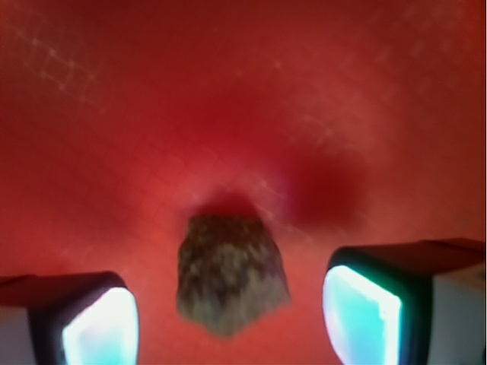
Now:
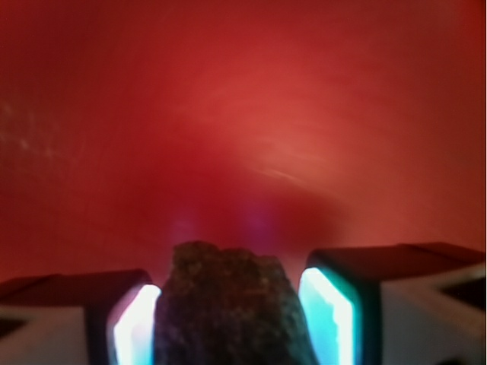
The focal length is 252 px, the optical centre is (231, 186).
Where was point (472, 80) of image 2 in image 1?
out of view
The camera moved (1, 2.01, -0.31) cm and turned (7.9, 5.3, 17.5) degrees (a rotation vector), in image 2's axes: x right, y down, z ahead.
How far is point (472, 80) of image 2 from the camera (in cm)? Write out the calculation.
Same point in image 1: out of view, so can't triangulate
Depth by eye ≈ 9.4 cm
